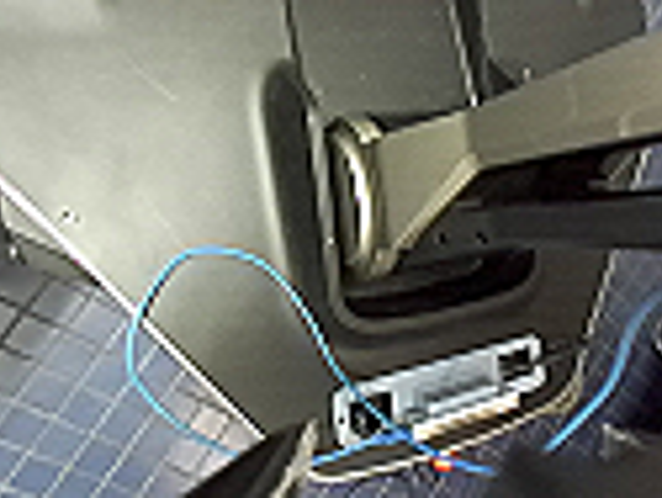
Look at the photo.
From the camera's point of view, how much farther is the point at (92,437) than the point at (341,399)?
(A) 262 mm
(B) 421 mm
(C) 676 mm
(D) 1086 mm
(A)
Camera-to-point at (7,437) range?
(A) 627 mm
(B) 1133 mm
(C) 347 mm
(A)
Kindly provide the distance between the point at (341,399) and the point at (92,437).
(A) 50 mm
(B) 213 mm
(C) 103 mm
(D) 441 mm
(D)
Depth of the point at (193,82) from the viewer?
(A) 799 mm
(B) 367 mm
(B)
